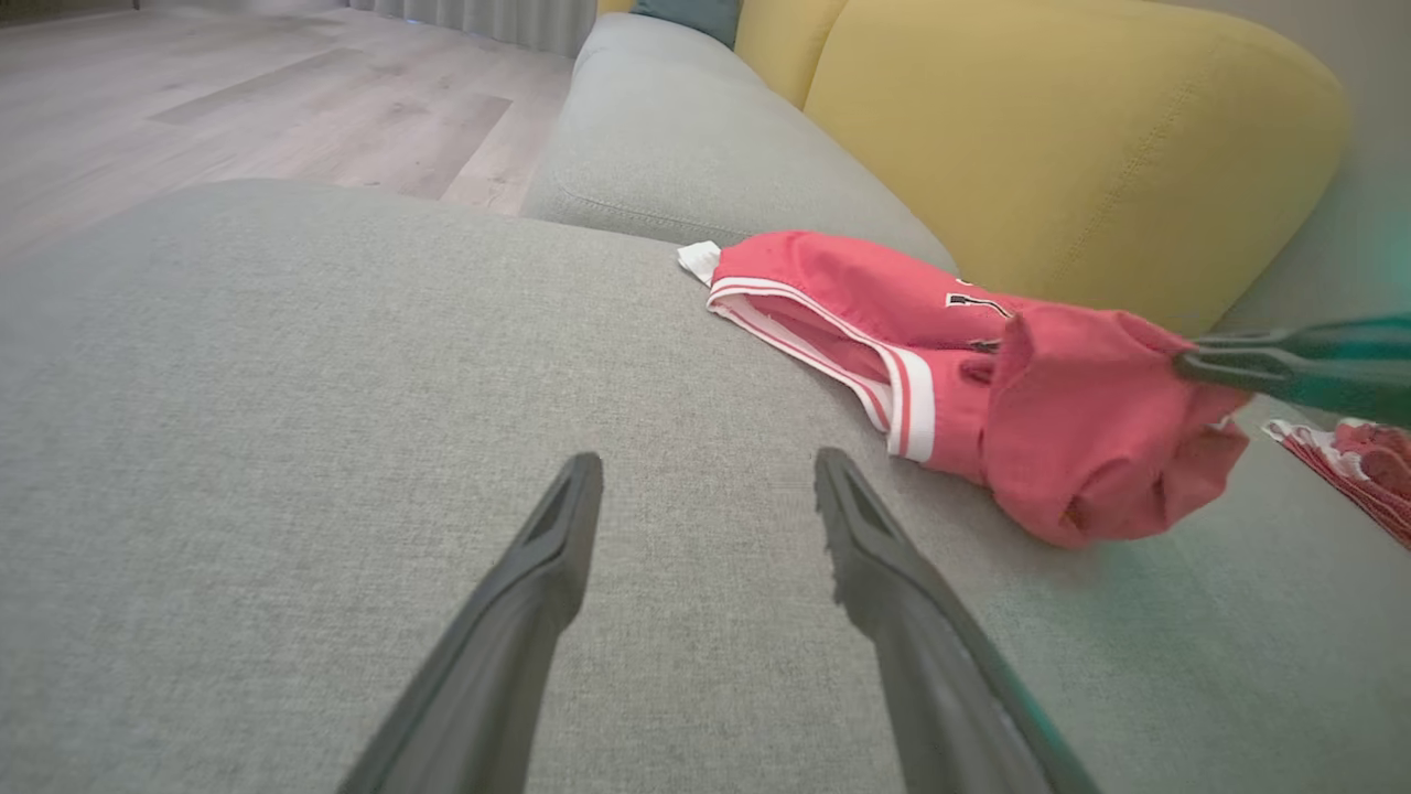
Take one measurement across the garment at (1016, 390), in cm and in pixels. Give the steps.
Real size ≈ 27.6 cm
Edges: (729, 247), (1219, 492)
Apparent size = sqrt((1219 - 729)^2 + (492 - 247)^2) = 548 px
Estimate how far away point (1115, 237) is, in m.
0.60
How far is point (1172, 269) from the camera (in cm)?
62.5
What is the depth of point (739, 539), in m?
0.21
